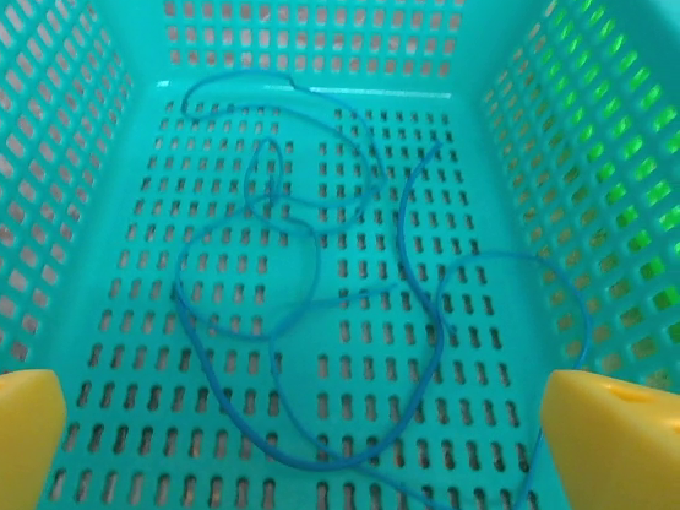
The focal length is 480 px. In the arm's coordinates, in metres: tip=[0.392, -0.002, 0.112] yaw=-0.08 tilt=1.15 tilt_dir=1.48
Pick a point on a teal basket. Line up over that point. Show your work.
Teal basket: at (18, 144)
Spot straight below the gripper: (290, 496)
Error right in the image ≈ -0.112 m
Error up in the image ≈ 0.112 m
Image right, in the arm's axes = (cos(yaw), sin(yaw)) = (cos(-0.08), sin(-0.08)) = (0.997, -0.080)
Image up, in the arm's axes = (-sin(yaw), cos(yaw)) = (0.080, 0.997)
Move = error right * image right + error up * image up = -0.112 * (0.997, -0.080) + 0.112 * (0.080, 0.997) = (-0.103, 0.121) m
Goal = tip + move = (0.392, -0.002) + (-0.103, 0.121) = (0.289, 0.119) m
Length of the move = sqrt((-0.103)^2 + 0.121^2) = 0.159 m
Lined up already (within 0.02 m)? 0.159 >= 0.02, so no
